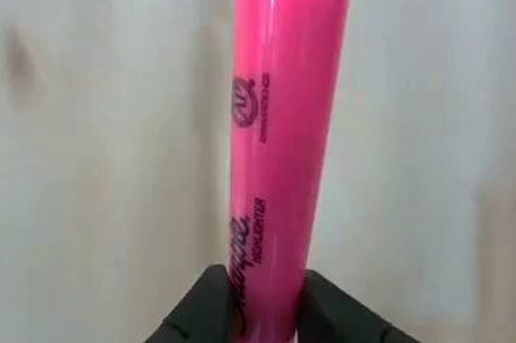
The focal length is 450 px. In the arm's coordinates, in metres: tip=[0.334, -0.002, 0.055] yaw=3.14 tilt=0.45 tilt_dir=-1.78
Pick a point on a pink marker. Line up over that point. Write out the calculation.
Pink marker: at (282, 165)
Going straight down, the gripper lands at: (270, 288)
Gap right in the image ≈ -0.004 m
Gap up in the image ≈ 0.024 m
Image right, in the arm's axes = (cos(yaw), sin(yaw)) = (cos(3.14), sin(3.14)) = (-1.000, 0.002)
Image up, in the arm's axes = (-sin(yaw), cos(yaw)) = (-0.002, -1.000)
Move = gap right × image right + gap up × image up = -0.004 × (-1.000, 0.002) + 0.024 × (-0.002, -1.000) = (0.004, -0.024) m
Goal = tip + move = (0.334, -0.002) + (0.004, -0.024) = (0.338, -0.026) m
Length of the move = √(0.004² + (-0.024)²) = 0.024 m
Lined up already (within 0.02 m)? 0.024 ≥ 0.02, so no
